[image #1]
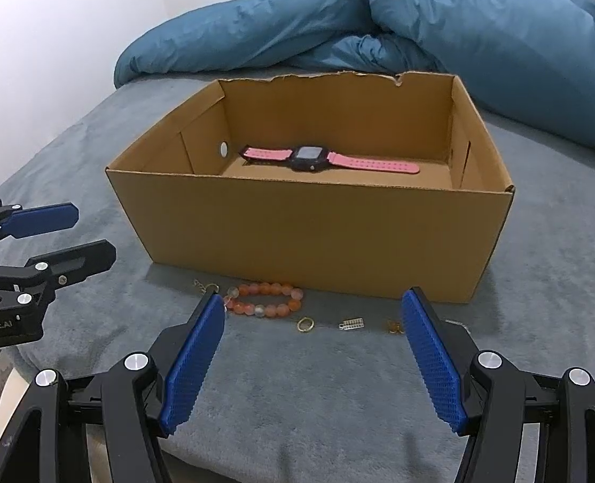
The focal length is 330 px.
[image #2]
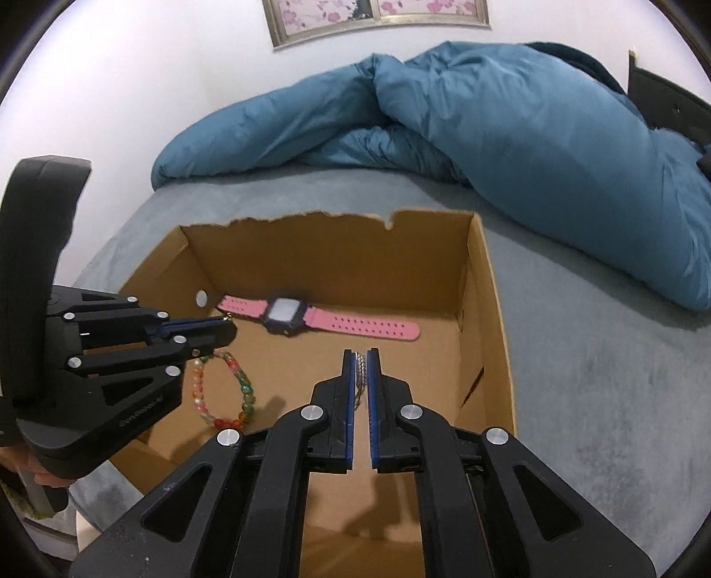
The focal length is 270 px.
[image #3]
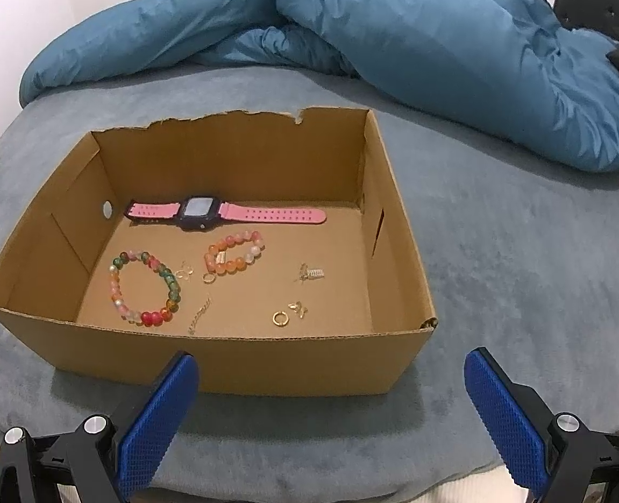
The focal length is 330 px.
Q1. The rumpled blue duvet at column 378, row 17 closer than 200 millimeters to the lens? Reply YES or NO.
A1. NO

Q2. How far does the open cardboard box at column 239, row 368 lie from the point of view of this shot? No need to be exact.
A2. About 168 millimeters.

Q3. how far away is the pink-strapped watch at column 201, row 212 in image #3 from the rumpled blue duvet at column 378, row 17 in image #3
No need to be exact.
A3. approx 326 millimeters

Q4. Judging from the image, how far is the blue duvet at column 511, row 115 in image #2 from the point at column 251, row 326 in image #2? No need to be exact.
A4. 371 millimeters or so.

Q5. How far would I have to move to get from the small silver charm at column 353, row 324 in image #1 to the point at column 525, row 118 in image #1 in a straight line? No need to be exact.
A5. approx 433 millimeters

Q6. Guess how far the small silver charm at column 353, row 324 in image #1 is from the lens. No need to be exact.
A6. Approximately 235 millimeters.

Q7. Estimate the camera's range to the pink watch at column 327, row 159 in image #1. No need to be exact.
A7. I'd estimate 381 millimeters.

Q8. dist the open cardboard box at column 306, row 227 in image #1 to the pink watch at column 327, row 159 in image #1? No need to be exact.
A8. That's roughly 198 millimeters.

